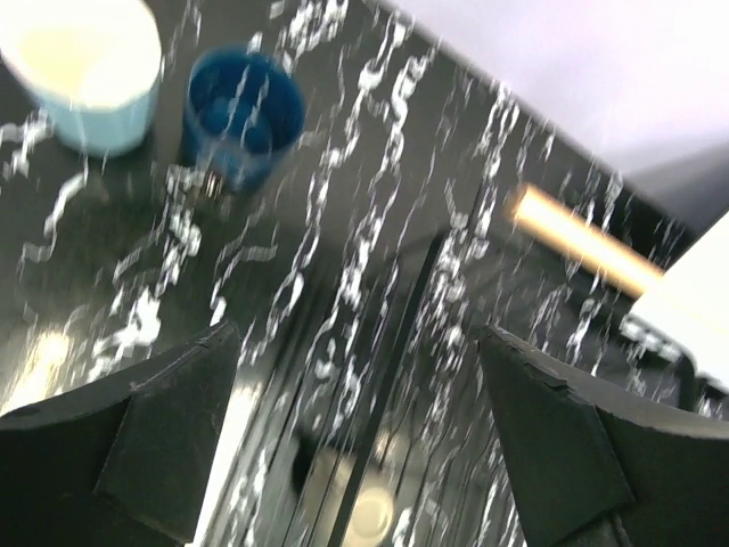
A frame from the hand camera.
Seen from the camera, does reaching the dark navy mug at [244, 105] from its right put the hand between the light blue mug at [84, 57] and the dark navy mug at [244, 105]?
no
Which way, left or right in the image, would the light blue mug at [84, 57] be shoved if the dark navy mug at [244, 105] were pushed straight into it?
left
